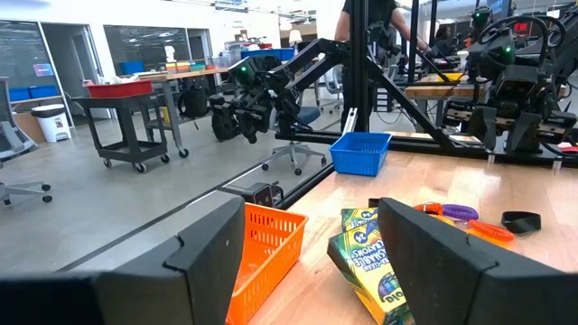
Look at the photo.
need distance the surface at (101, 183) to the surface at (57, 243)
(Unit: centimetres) 112 centimetres
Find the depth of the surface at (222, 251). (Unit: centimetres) 8 centimetres
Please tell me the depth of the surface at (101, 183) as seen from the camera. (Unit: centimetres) 300 centimetres
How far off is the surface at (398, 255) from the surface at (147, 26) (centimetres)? 564 centimetres
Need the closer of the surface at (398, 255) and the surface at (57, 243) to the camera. the surface at (398, 255)
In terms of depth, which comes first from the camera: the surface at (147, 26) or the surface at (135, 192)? the surface at (135, 192)
